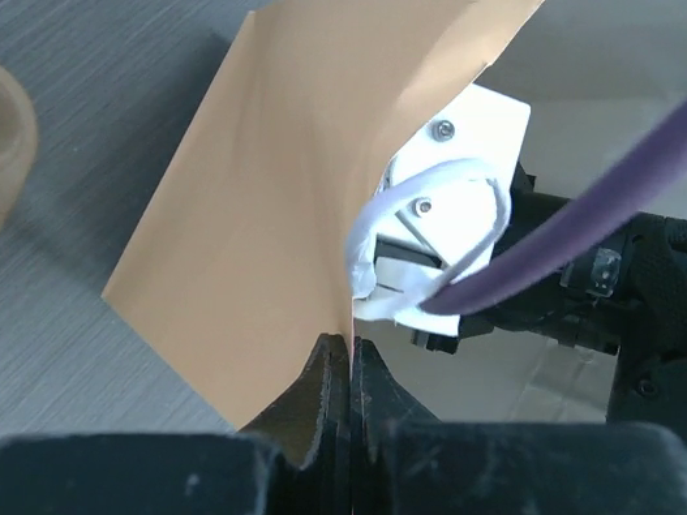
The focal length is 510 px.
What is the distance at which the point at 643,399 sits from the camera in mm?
126

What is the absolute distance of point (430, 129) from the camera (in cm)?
13.6

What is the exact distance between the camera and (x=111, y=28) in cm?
33.6

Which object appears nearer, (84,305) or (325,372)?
(325,372)

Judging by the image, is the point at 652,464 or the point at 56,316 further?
the point at 56,316

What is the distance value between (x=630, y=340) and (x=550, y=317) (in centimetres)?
3.6

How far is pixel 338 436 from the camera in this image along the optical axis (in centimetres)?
7.9

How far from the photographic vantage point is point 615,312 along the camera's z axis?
0.552ft

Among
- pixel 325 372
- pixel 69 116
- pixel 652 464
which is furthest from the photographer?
pixel 69 116

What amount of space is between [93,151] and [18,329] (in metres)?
0.122

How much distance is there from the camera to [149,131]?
1.163 feet

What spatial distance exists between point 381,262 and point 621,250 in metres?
0.090

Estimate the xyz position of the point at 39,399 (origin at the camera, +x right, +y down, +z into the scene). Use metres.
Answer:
(-0.198, 0.093, 0.333)

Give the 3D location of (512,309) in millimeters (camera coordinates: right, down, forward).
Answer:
(64, 20, 192)

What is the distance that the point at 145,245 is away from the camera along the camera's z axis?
0.302 metres

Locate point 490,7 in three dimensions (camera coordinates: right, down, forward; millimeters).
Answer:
(36, -61, 125)

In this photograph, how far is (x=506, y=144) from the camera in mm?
138

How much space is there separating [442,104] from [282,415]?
0.085m

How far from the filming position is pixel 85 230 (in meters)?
0.339

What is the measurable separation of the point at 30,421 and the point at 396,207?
32.4 cm

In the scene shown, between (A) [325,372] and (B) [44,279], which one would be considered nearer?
(A) [325,372]

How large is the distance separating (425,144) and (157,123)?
0.897ft

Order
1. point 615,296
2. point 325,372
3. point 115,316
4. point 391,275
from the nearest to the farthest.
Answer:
point 325,372, point 391,275, point 615,296, point 115,316
